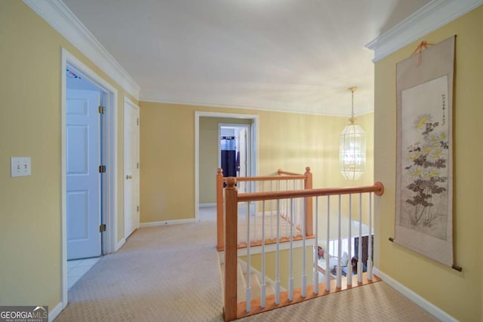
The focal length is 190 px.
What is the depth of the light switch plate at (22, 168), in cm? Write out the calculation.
Opposite edges: (10, 167), (31, 167)
Real size ~ 12.1 cm
Size in the image = 31 - 10 = 21 px
Depth = focal length * real size / size in the image = 190 * 12.1 / 21 = 109.5 cm
